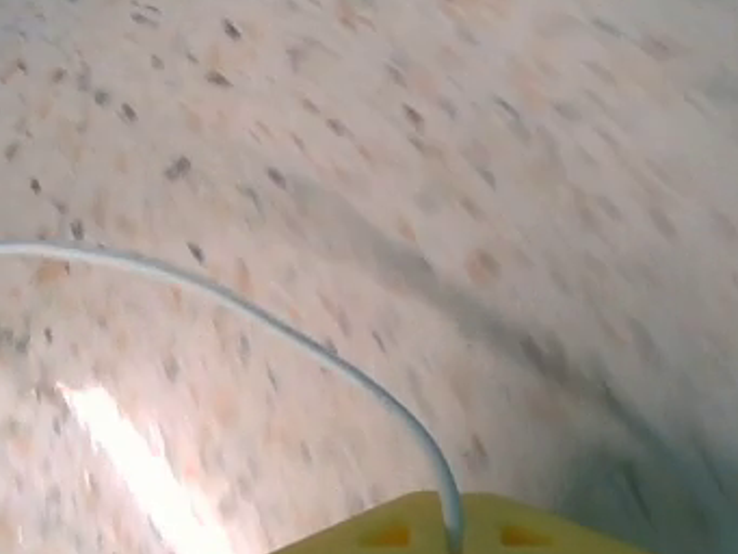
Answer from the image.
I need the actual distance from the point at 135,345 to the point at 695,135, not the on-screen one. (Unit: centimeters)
8.4 cm
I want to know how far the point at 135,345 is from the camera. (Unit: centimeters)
12.6 cm
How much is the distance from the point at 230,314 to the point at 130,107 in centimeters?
3.5 cm
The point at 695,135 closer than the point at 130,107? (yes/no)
Yes
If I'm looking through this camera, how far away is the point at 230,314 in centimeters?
12.3 cm
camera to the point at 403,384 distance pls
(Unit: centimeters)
11.6 cm
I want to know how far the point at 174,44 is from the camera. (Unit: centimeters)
12.8 cm
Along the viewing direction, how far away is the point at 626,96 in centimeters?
11.1 cm
